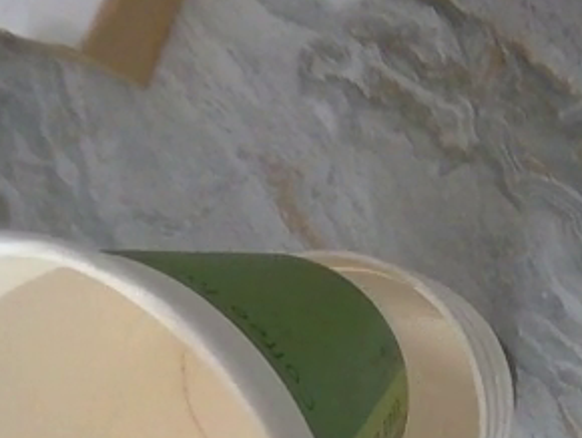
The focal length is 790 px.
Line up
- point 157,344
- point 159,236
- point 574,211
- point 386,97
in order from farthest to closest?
point 159,236
point 386,97
point 574,211
point 157,344

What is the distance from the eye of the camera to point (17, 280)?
0.134 m

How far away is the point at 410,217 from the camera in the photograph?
37.2 cm

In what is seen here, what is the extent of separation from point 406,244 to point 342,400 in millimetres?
264

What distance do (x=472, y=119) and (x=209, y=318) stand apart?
0.293 m

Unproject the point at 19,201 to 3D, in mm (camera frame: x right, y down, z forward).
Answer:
(-162, -10, 472)

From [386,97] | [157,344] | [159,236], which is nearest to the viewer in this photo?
[157,344]

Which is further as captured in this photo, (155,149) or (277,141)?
(155,149)

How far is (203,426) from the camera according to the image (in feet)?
0.588

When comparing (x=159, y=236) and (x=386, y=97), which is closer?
(x=386, y=97)

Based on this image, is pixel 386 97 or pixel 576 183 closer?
pixel 576 183

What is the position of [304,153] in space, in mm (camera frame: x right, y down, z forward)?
(7, -32, 400)

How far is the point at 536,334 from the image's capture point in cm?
34.0

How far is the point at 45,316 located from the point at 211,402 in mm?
50

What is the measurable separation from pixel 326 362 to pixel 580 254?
25.4 cm

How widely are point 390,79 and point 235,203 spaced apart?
10.1cm

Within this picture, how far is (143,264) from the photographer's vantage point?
10.4 centimetres

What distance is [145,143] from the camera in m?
0.441

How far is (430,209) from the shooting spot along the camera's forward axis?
1.210 ft

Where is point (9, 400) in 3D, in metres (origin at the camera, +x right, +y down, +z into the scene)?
(-0.053, 0.034, 0.145)

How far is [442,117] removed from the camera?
37.4 cm

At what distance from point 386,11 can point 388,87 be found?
0.127ft

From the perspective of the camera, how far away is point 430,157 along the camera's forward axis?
0.373 m
